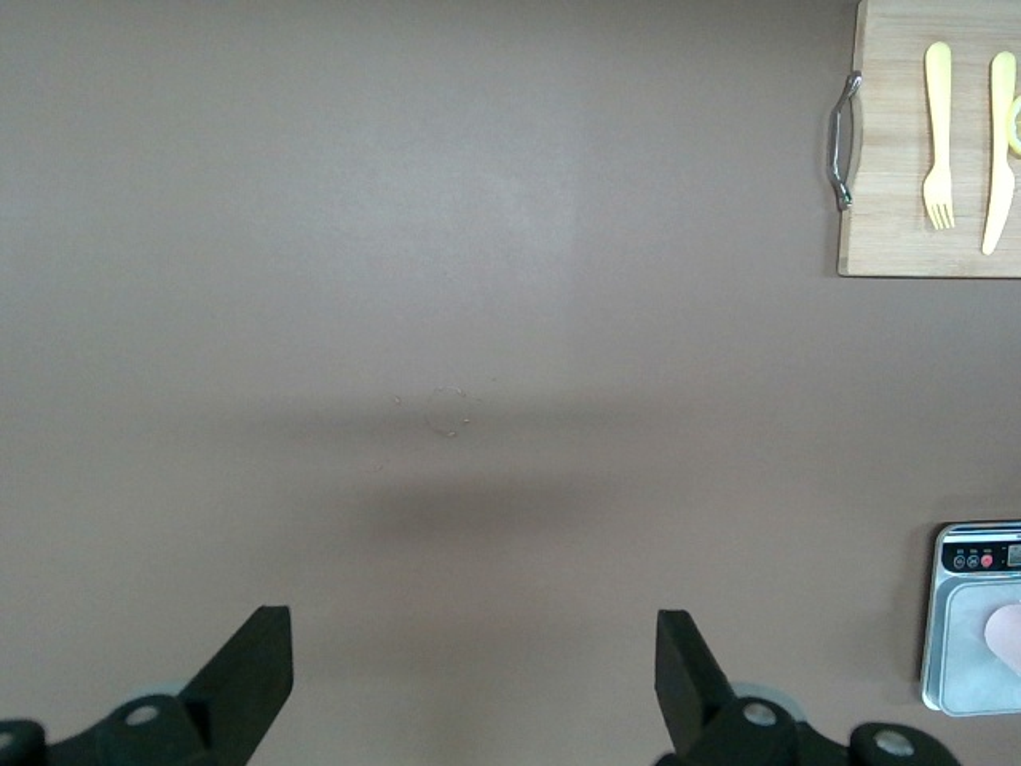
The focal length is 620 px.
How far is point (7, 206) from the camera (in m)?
0.511
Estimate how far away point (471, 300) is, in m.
0.555
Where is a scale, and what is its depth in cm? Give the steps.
Pixel: (973, 639)
Opposite edges: (970, 522), (970, 715)
Span in the image = 715 - 522 = 193 px
Real span ~ 20.1 cm
Depth = focal length * real span / span in the image = 620 * 20.1 / 193 = 64.6 cm
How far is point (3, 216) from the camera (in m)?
0.512
